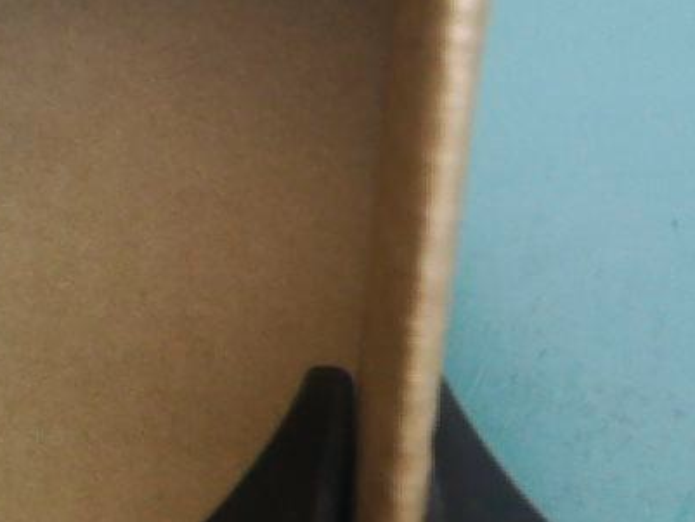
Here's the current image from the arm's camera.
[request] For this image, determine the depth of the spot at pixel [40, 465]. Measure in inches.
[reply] Roughly 7.3 in
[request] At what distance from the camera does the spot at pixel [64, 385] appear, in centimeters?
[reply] Roughly 18.2 cm
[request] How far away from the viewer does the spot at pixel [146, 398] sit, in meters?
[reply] Roughly 0.181 m
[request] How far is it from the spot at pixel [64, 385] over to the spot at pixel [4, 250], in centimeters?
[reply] Roughly 3.1 cm
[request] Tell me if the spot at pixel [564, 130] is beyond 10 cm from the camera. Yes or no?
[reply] Yes
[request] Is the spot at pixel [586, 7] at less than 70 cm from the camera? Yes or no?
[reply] Yes
